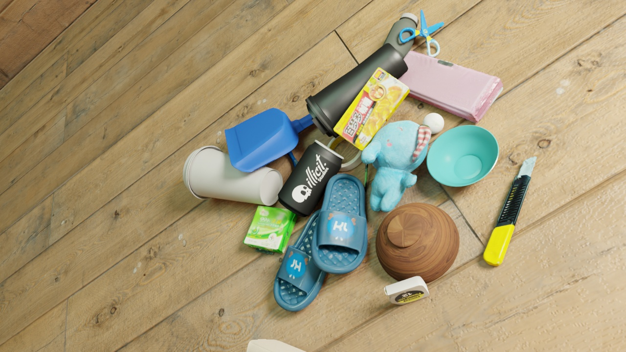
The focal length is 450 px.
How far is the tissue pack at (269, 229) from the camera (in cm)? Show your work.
Edge pixels: (279, 208), (261, 252)
True span across the line of sight ≈ 10.3 cm
Span in the image = sqrt((279 - 261)^2 + (252 - 208)^2) = 48 px
Depth = focal length * true span / span in the image = 450 * 10.3 / 48 = 96.6 cm
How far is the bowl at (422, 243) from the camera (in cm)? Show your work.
Edge pixels: (375, 243), (459, 243)
True span across the line of sight ≈ 14.3 cm
Span in the image = 459 - 375 = 84 px
Depth = focal length * true span / span in the image = 450 * 14.3 / 84 = 76.6 cm
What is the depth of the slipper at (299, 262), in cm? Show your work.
Edge pixels: (319, 211), (281, 308)
True span across the line of sight ≈ 20.1 cm
Span in the image = sqrt((319 - 281)^2 + (308 - 211)^2) = 104 px
Depth = focal length * true span / span in the image = 450 * 20.1 / 104 = 87.0 cm
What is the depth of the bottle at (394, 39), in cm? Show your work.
Edge pixels: (413, 14), (395, 49)
True span across the line of sight ≈ 8.9 cm
Span in the image = sqrt((413 - 395)^2 + (49 - 14)^2) = 39 px
Depth = focal length * true span / span in the image = 450 * 8.9 / 39 = 102.7 cm
